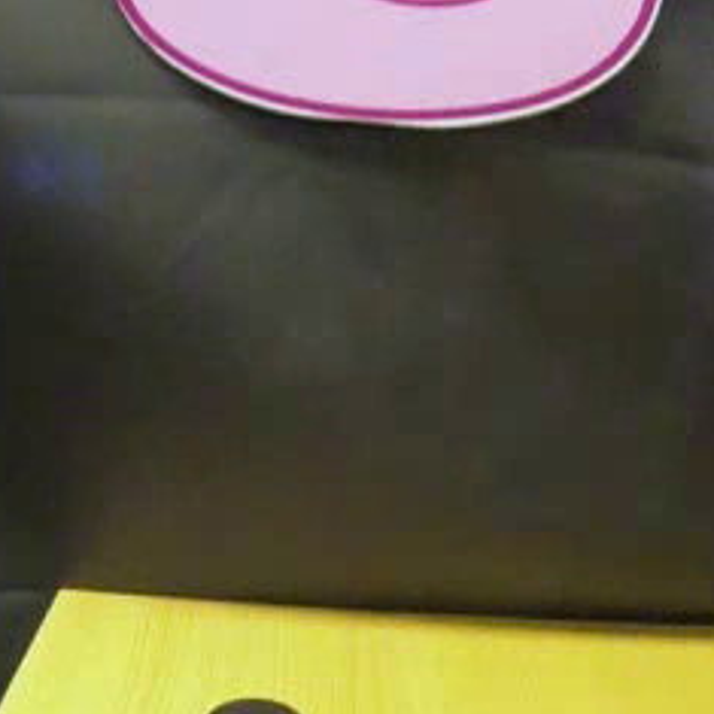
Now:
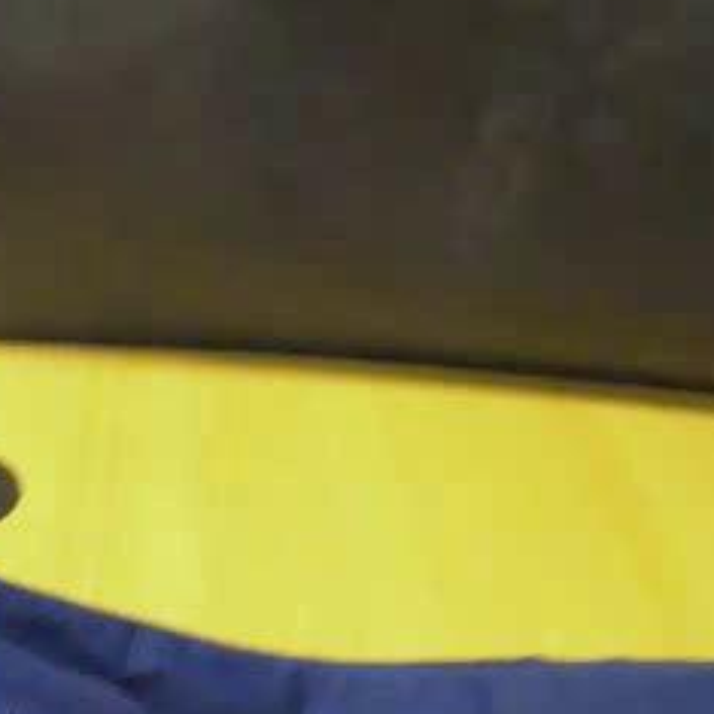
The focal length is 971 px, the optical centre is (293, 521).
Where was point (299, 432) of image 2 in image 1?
[535, 680]
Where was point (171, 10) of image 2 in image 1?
[430, 314]
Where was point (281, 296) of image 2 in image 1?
[515, 560]
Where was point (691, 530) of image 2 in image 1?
out of view
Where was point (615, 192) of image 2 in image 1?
out of view
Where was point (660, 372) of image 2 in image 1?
out of view
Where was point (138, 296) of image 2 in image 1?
[392, 561]
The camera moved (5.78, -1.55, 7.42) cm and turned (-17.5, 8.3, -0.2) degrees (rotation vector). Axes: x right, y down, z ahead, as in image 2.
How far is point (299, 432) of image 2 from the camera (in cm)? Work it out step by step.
Same point in image 1: (535, 680)
Lens distortion: too large to triangulate
Depth ≈ 51.0 cm
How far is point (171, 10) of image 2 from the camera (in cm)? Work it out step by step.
Same point in image 1: (430, 314)
Lens distortion: too large to triangulate
Depth ≈ 37.4 cm
